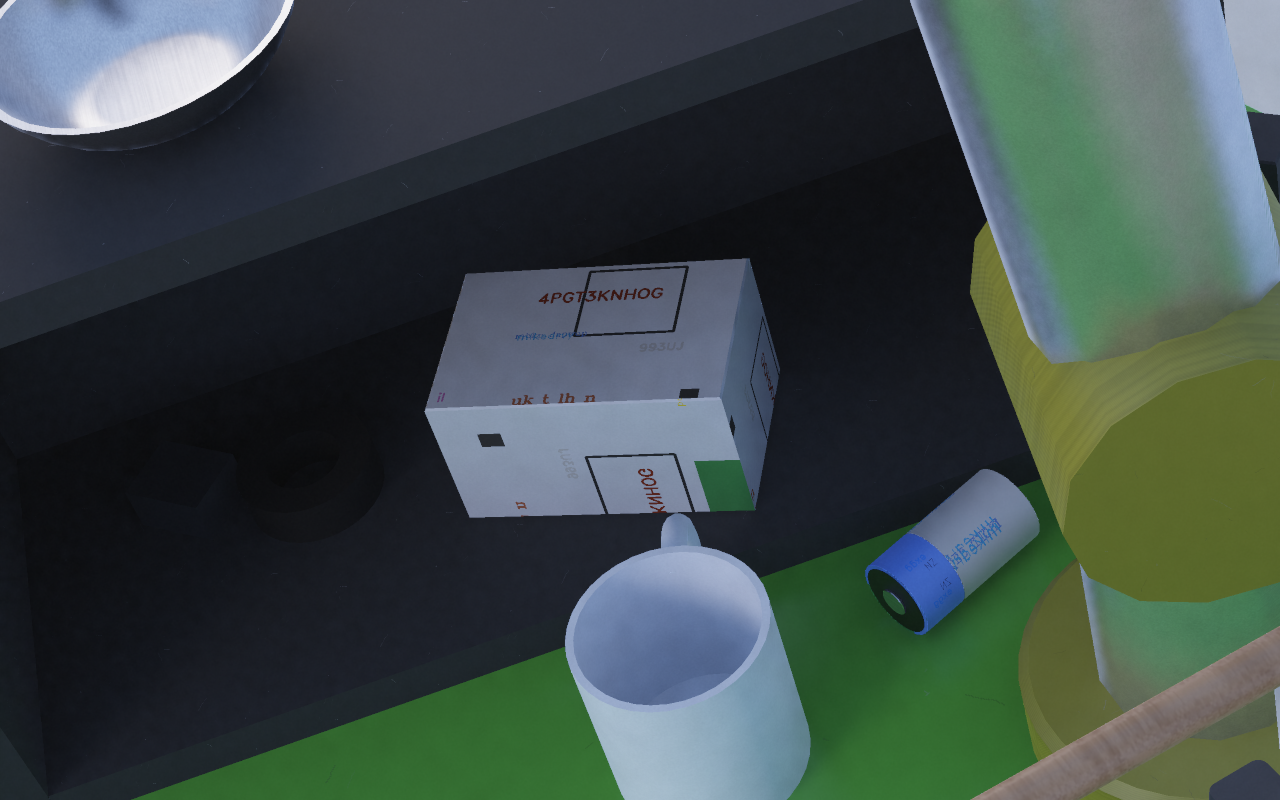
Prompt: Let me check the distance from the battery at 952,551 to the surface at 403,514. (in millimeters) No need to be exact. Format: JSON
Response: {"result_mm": 234}

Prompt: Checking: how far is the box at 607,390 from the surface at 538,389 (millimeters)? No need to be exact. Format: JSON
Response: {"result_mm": 28}

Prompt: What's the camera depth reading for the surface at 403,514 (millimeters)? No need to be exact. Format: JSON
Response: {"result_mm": 1038}

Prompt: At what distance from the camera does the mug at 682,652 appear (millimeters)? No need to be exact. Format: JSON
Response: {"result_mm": 951}

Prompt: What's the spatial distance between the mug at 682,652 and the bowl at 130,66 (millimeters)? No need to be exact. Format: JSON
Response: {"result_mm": 294}

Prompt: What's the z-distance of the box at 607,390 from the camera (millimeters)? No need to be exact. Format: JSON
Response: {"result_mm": 966}

